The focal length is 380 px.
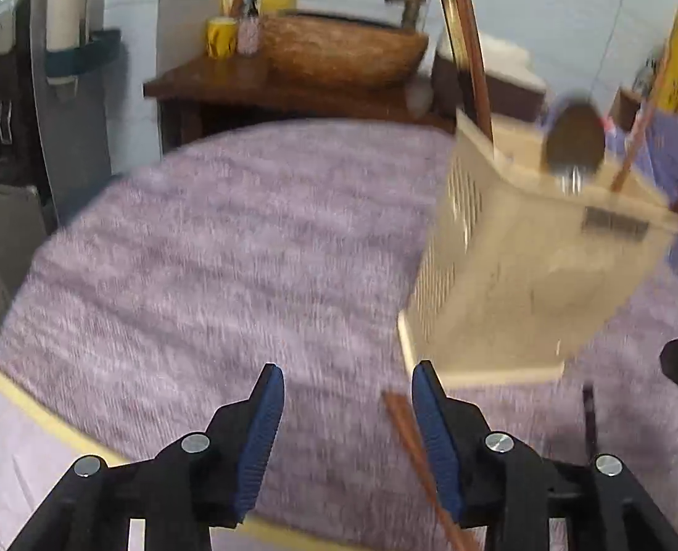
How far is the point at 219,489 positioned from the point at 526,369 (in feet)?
0.776

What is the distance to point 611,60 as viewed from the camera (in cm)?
83.1

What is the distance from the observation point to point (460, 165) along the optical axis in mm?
175

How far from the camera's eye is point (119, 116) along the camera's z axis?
0.766m

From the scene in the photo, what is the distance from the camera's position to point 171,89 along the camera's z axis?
2.177 feet

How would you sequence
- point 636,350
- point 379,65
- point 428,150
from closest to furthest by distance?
point 636,350 → point 428,150 → point 379,65

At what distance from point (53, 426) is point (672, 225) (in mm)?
374

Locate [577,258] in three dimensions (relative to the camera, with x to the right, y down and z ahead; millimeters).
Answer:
(117, -8, 160)

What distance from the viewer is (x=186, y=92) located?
0.668 m

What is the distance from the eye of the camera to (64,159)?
654mm

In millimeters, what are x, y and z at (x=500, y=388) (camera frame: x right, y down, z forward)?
(113, 79, 239)

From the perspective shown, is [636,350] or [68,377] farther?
[636,350]

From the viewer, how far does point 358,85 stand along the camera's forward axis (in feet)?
2.277

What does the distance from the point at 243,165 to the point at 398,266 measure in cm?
21.8

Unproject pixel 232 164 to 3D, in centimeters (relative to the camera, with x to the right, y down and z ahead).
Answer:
(-12.2, -12.6, 40.7)

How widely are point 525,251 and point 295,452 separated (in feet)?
0.514

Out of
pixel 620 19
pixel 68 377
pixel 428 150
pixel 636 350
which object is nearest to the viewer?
pixel 68 377

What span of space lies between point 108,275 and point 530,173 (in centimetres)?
30.8

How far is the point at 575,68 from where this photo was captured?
88.9cm

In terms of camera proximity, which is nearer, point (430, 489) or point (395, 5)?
point (430, 489)

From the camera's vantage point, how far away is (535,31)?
2.770ft

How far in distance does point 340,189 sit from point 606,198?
29.2 centimetres

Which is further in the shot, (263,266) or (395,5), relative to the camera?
(395,5)
